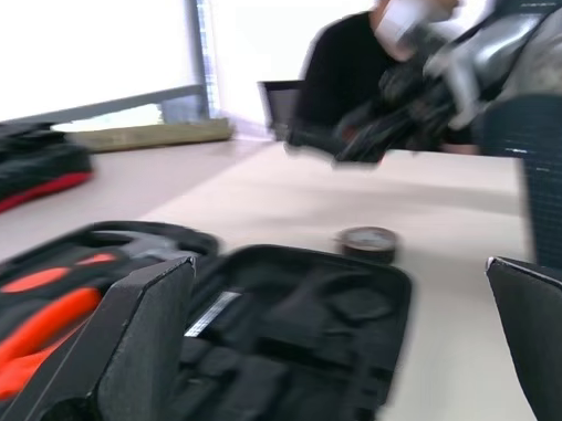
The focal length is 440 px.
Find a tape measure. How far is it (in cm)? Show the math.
Position in the image: (374, 243)
Endpoints: (339, 237), (396, 249)
Size in pixels = √((396 − 339)² + (249 − 237)²) = 58 px
Actual size ≈ 4.8 cm
Depth = focal length × actual size ÷ size in pixels = 440 × 4.8 ÷ 58 = 36.4 cm
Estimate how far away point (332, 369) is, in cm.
23.2
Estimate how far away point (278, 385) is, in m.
0.21
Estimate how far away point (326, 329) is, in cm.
25.0
